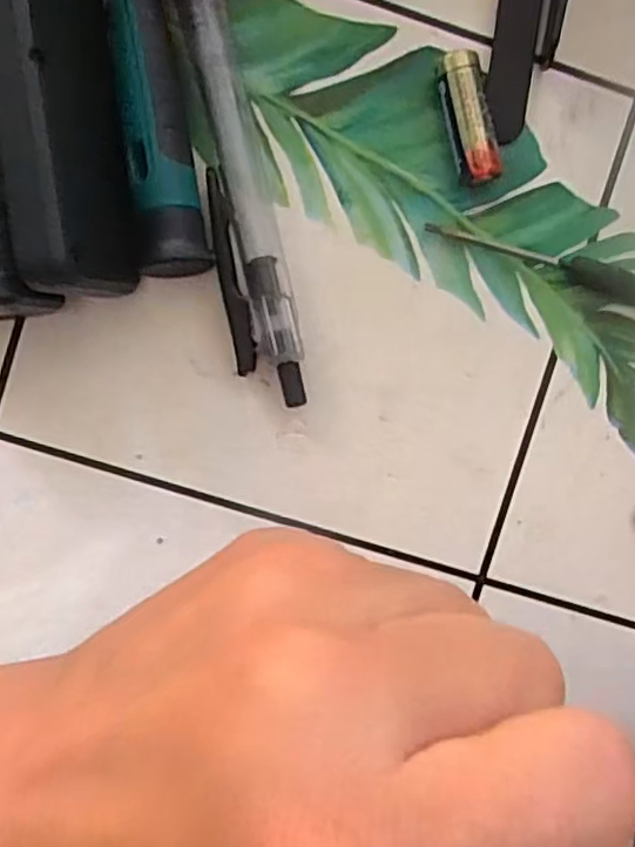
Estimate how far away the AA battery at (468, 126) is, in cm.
16.5
